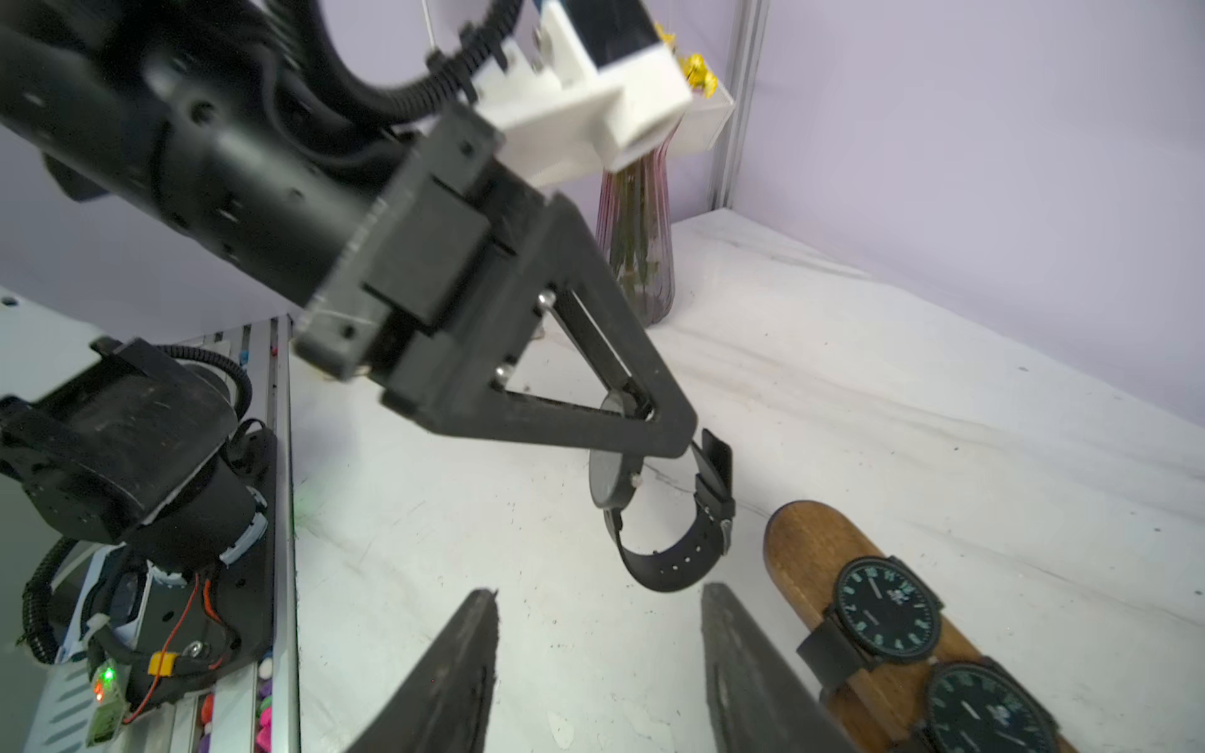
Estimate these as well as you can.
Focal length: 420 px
[request] Need to know how long the black watch near (880, 623) is before moving on. Report lengths in millimetres. Digits only.
[reply] 58
